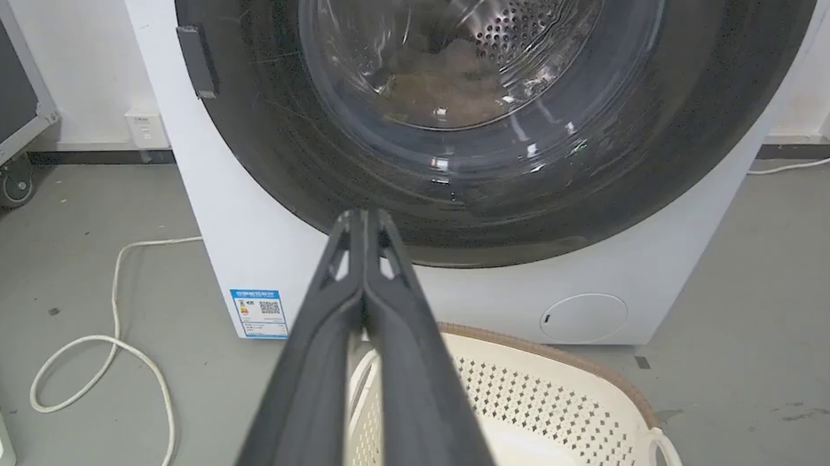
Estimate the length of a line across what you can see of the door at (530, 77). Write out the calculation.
Real size ≈ 48.8 cm
Opposite edges: (190, 77), (783, 77)
Size in the image = 783 − 190 = 593 px
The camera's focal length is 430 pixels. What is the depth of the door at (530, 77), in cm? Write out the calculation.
Distance = focal length × real size / size in the image = 430 × 48.8 / 593 = 35.4 cm
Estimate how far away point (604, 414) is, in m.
0.475
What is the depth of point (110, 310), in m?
0.769
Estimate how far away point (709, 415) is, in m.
0.567
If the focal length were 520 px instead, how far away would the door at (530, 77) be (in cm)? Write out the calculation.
Distance = focal length × real size / size in the image = 520 × 48.8 / 593 = 42.8 cm
